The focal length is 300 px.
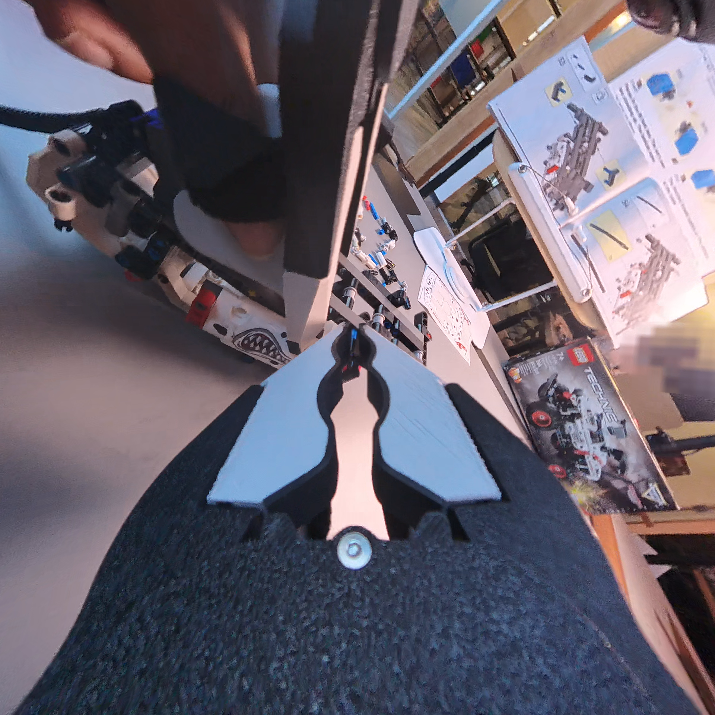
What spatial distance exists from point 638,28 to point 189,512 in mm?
657

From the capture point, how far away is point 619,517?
0.646 metres

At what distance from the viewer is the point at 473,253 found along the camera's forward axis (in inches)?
91.30

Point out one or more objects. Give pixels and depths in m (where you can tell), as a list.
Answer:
- small blue pin (353, 340)
- lego box (580, 425): 0.484 m

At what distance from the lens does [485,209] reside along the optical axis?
12.997 ft

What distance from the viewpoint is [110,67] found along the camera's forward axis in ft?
0.282

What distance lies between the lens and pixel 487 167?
3.283 m

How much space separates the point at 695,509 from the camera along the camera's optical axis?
11.557ft

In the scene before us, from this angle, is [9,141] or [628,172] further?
[628,172]

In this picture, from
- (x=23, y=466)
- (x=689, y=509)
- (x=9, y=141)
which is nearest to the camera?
(x=23, y=466)

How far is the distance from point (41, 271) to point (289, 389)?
125mm

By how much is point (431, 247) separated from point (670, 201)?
309 millimetres

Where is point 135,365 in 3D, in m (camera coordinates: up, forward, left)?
(-0.004, 0.138, 0.102)

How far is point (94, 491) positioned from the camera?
0.370ft

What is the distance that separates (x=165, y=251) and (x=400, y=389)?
0.115 meters

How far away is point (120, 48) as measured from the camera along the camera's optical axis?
83 mm

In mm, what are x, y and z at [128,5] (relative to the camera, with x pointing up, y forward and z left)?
(69, 59, 45)

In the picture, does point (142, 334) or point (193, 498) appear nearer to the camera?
point (193, 498)
